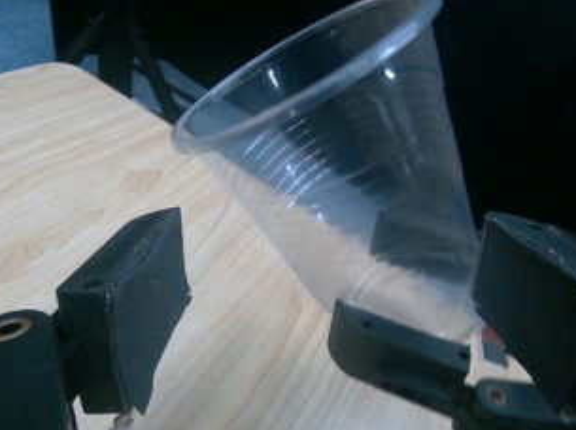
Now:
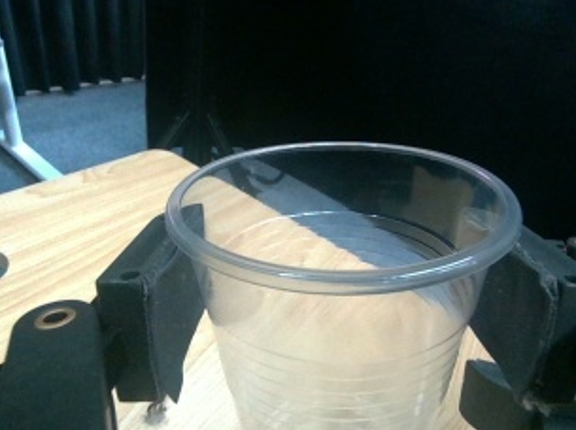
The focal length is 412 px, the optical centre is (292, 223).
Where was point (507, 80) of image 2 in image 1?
[448, 12]
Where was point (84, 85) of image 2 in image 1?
out of view
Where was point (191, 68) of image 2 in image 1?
out of view
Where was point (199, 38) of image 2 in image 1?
out of view
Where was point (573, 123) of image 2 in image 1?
[503, 65]
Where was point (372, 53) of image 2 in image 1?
out of view
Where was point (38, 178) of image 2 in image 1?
out of view
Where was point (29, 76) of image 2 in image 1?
out of view
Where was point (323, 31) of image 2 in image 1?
out of view
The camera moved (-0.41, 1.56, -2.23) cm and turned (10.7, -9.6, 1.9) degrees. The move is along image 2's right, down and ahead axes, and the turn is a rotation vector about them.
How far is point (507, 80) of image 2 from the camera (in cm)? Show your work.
Match in image 1: (448, 12)
Lens distortion: small
Corrected for the turn = (448, 12) rotated by (-10.7, 9.6, -1.9) degrees = (511, 84)
Parallax in x = 511 - 507 = 4 px, too small to triangulate
Estimated depth ≈ 92.2 cm
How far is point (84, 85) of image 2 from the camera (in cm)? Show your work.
Match in image 1: out of view, so can't triangulate
Estimated depth ≈ 217.6 cm
